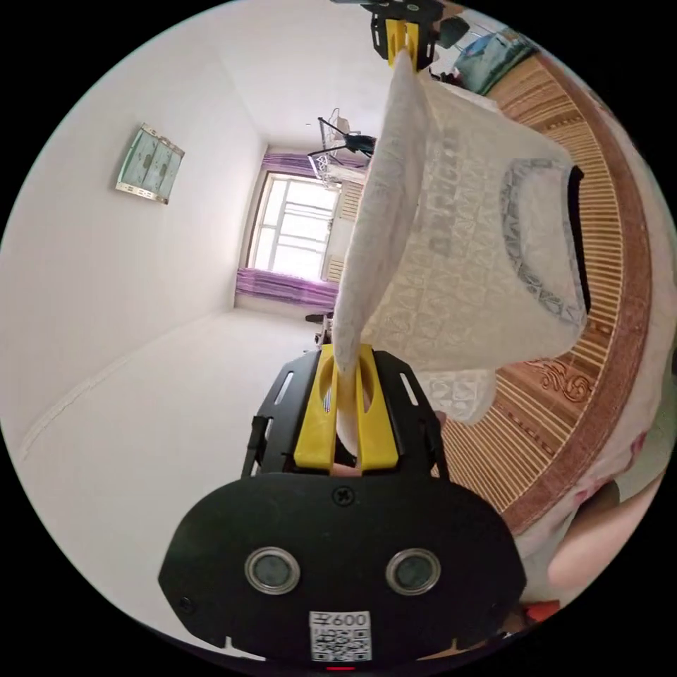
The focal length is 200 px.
Operator: Next, the distance between the surface at (x=192, y=304) and the surface at (x=218, y=309). Measure in cm.
Robot: 121 cm
Operator: Between the surface at (x=238, y=226) and the surface at (x=233, y=357), which is at greater depth?
Robot: The surface at (x=238, y=226)
Operator: please estimate depth for the surface at (x=192, y=304)
Measure in cm.
Robot: 372 cm
Operator: How far off is the surface at (x=218, y=309) from whoever took this picture in cm?
Robot: 493 cm
Operator: Who's farther from the camera here, the surface at (x=289, y=186) or the surface at (x=216, y=367)?
Robot: The surface at (x=289, y=186)
Operator: At what distance from the camera does the surface at (x=249, y=216) appear in cm?
Robot: 490 cm
